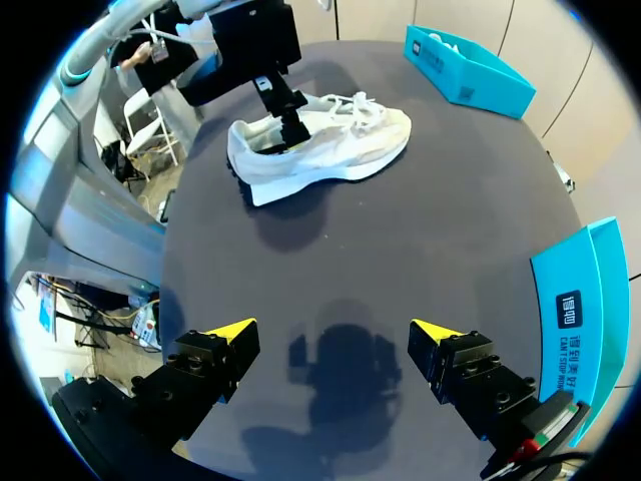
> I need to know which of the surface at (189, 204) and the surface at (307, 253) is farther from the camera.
The surface at (189, 204), by depth.
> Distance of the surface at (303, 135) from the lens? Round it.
22 cm or so.
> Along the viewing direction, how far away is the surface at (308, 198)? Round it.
The depth is 30 cm.
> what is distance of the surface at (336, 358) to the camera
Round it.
About 23 cm.
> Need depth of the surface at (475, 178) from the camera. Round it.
Estimated at 30 cm.
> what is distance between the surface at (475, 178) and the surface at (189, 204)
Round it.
Just about 52 cm.
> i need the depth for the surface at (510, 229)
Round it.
Maybe 27 cm.
